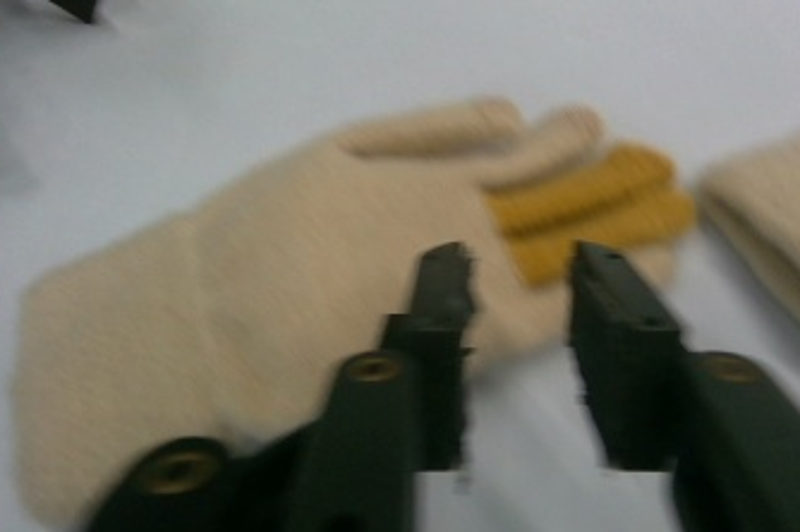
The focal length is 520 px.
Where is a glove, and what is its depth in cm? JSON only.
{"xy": [190, 331], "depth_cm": 13.7}
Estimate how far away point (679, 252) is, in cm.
16.9
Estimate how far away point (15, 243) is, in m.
0.172
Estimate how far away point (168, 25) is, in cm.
22.7
